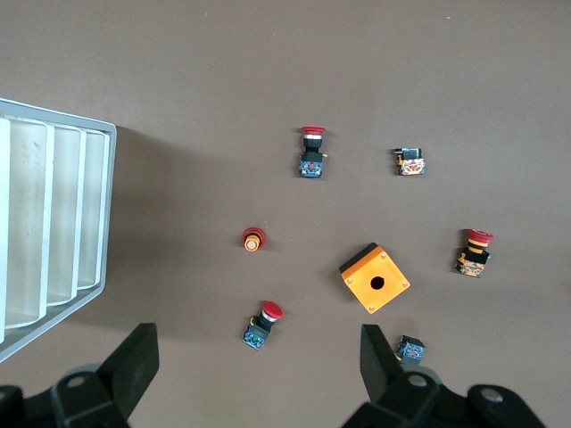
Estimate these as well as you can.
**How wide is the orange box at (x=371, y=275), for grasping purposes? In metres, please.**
0.078 metres.

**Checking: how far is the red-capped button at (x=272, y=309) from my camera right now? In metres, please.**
0.584 metres.

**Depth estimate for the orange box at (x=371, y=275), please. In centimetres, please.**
53.1 centimetres.

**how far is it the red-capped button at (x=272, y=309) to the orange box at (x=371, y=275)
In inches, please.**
6.9 inches.

